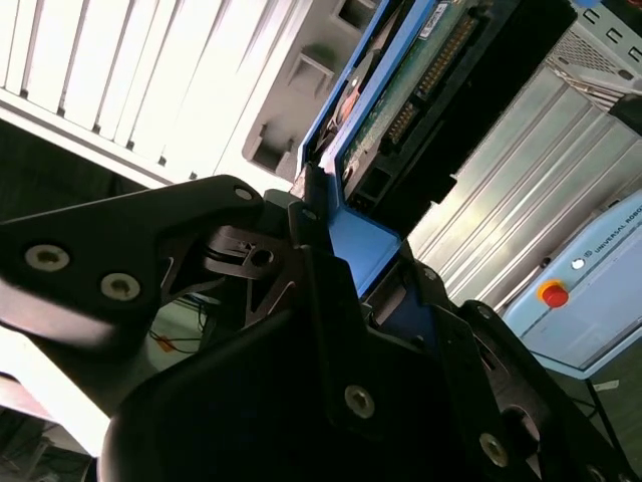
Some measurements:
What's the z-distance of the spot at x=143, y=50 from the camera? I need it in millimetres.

about 415 millimetres

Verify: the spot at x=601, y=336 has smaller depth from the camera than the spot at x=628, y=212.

no

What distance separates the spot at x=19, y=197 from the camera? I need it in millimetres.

about 1397 millimetres

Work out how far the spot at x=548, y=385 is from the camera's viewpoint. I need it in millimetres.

about 103 millimetres

